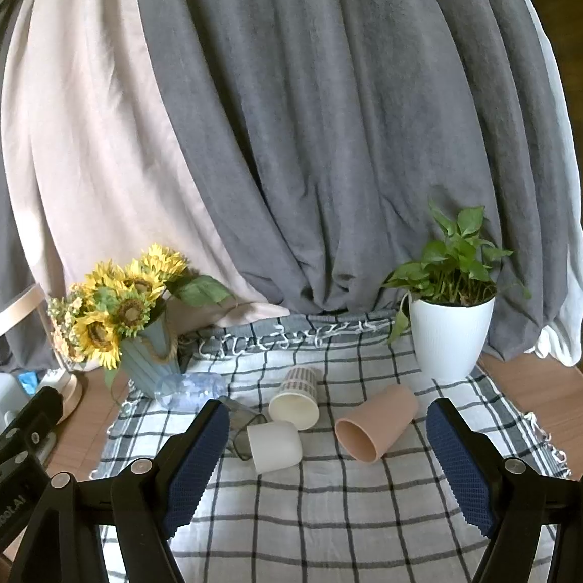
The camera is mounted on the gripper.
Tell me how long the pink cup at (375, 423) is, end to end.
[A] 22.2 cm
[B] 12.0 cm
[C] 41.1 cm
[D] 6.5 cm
B

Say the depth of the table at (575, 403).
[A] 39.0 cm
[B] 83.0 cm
A

